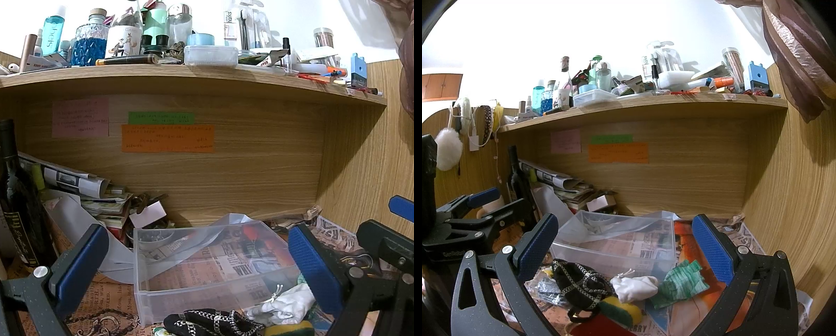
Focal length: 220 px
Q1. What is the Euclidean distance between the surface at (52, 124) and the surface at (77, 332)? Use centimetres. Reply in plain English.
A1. Just about 42.7 cm.

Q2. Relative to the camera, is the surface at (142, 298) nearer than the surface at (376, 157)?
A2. Yes

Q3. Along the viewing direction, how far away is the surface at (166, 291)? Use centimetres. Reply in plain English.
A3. Close to 22.4 cm.

